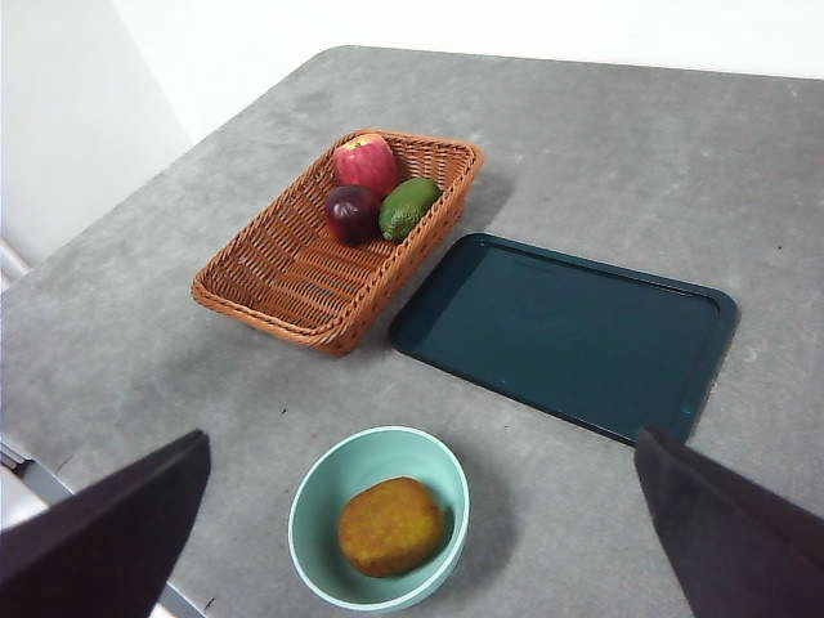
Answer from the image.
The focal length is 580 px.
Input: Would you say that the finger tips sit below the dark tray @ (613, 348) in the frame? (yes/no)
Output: Yes
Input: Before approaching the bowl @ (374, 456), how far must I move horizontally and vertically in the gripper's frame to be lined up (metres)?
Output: Left 0.036 m / down 0.187 m
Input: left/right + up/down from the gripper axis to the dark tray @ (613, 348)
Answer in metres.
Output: Right 0.157 m / down 0.133 m
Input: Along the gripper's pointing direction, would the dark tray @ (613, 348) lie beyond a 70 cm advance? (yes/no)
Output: No
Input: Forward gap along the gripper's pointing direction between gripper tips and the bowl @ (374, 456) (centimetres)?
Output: Approx. 25.7 cm
